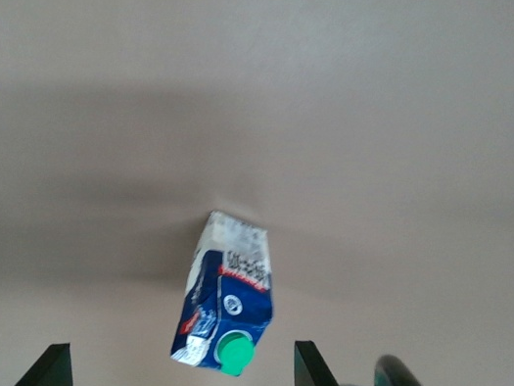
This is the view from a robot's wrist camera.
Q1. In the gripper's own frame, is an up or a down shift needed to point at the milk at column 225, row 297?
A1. Down.

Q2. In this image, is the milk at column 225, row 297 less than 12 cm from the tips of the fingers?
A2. No.

